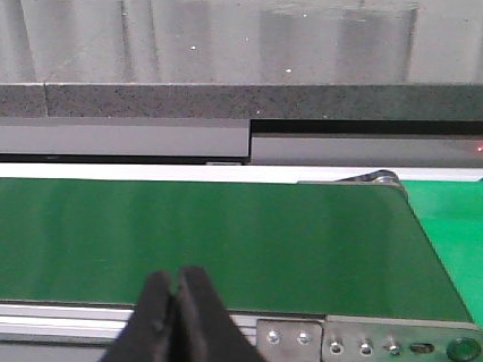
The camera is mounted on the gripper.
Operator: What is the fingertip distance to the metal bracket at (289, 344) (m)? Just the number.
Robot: 0.201
